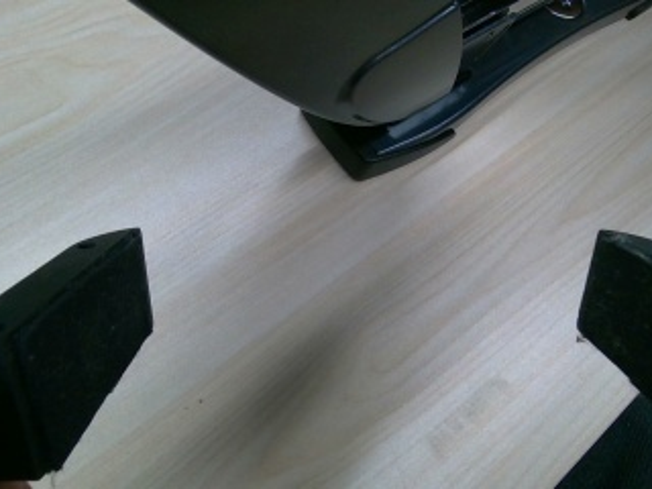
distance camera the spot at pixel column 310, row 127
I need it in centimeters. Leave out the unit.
18.8
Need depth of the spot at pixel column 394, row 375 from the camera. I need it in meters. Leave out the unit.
0.161
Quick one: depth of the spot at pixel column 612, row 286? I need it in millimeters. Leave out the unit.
82
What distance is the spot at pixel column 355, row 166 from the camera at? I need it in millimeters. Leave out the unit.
177
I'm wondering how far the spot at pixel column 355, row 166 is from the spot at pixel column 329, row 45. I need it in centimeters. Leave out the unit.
8.9
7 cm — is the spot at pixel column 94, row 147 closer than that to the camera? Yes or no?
no
